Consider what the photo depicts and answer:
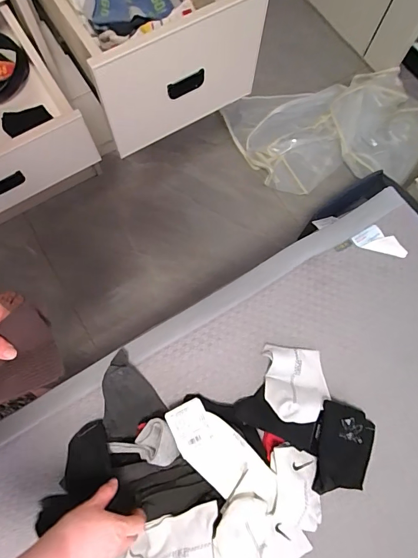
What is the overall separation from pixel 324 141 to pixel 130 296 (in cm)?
86.5

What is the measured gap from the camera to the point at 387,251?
0.72 m

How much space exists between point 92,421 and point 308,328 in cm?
41.1

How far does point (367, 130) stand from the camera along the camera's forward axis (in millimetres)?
1380

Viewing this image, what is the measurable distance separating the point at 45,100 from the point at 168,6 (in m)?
0.43

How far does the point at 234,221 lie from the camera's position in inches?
51.54

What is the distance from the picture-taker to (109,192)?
50.43 inches

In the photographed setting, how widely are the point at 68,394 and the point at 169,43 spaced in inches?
23.31

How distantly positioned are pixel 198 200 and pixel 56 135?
2.129 ft

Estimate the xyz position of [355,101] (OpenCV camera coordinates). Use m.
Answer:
(0.526, -0.638, 1.331)

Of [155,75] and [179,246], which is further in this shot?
[179,246]

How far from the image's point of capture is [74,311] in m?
1.22

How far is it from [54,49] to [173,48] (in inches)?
19.25

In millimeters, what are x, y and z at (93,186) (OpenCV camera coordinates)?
(-405, -324, 1285)

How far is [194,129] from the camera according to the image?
133.8cm

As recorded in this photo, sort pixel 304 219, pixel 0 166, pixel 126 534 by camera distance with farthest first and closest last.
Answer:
pixel 304 219 > pixel 0 166 > pixel 126 534

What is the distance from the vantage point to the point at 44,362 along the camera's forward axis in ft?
1.42

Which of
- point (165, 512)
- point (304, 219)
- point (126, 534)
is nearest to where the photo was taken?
point (126, 534)

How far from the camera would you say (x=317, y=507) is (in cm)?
60.7

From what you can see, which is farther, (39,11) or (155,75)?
(39,11)

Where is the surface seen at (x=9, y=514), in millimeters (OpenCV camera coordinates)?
(-324, 382, 605)

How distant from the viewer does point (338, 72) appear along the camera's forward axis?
4.433 ft

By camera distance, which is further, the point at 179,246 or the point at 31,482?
the point at 179,246
